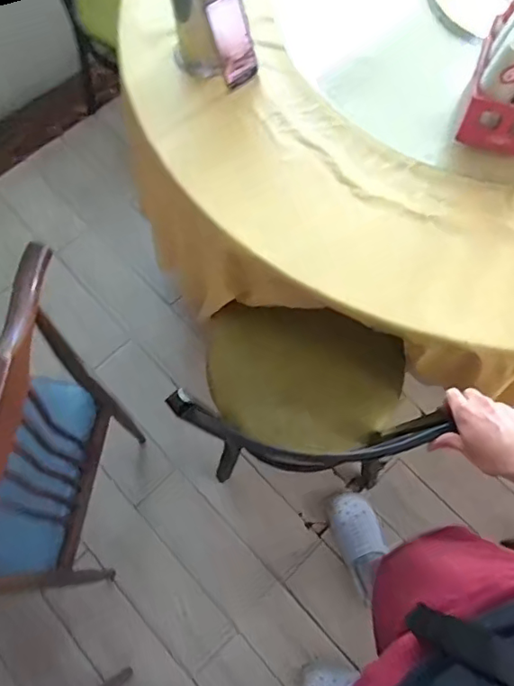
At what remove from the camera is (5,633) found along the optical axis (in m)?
1.321

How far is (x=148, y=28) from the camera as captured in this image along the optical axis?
1078mm

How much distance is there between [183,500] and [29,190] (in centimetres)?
114.4

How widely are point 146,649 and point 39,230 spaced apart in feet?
4.212

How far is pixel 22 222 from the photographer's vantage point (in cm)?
180.7

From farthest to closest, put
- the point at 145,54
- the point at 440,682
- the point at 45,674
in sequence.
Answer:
the point at 45,674 > the point at 145,54 > the point at 440,682

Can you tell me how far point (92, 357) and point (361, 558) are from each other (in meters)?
0.968

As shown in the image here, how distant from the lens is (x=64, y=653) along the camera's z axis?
135.6 cm

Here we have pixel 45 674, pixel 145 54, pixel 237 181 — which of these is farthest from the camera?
pixel 45 674

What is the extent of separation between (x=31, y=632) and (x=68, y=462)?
599 millimetres

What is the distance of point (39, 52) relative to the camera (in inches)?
83.19

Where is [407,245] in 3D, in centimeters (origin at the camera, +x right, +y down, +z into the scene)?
(24.7, -16.0, 88.4)

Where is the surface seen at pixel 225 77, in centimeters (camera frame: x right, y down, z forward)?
(-5.7, -48.5, 98.3)

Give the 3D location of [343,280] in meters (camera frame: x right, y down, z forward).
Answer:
(0.144, -0.104, 0.900)

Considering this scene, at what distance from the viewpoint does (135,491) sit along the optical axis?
1488 mm

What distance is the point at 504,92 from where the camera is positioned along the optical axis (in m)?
0.816

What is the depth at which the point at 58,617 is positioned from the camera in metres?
1.364

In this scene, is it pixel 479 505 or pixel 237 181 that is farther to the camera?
pixel 479 505

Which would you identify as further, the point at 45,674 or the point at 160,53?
the point at 45,674

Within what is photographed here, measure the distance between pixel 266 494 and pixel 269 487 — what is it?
0.020 meters

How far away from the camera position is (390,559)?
891 millimetres

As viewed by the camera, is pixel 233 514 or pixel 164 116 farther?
pixel 233 514

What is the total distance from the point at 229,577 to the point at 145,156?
3.426ft
